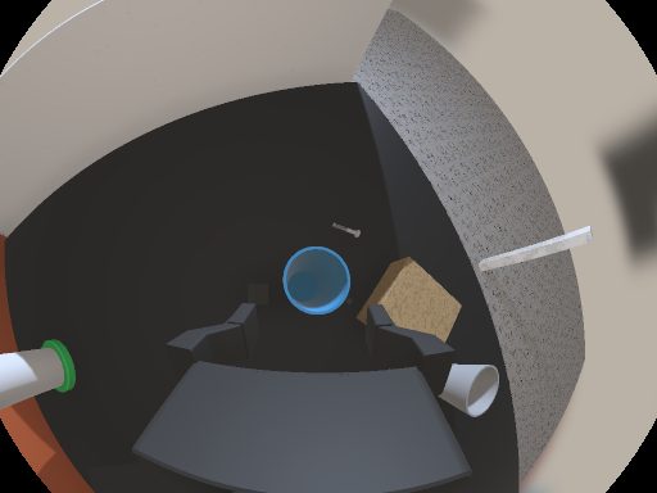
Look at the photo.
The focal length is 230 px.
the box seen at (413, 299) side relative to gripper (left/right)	right
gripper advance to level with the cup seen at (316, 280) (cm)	16.4
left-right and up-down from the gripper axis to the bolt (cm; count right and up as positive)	4.3, 3.8
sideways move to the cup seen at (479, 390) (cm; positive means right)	26.2
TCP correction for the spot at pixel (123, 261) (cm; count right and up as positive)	-28.8, 1.1
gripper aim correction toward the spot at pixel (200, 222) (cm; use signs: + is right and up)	-16.8, 5.7
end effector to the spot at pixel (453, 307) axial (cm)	15.0
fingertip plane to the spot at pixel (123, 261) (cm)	10.3
